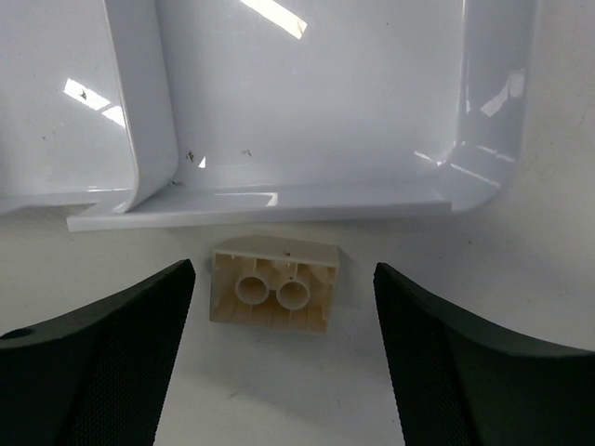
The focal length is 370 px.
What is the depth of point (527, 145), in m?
0.139
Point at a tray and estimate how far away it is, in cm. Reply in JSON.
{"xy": [333, 109], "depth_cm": 13.5}
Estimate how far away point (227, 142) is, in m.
0.140
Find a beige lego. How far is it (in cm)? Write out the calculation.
Pixel: (273, 282)
Edges: (213, 276), (333, 289)
Size in the image = √((333 - 213)² + (289 - 276)²) = 121 px
True size ≈ 4.6 cm
Depth = focal length · true size / size in the image = 370 · 4.6 / 121 = 14.1 cm
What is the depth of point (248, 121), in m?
0.137
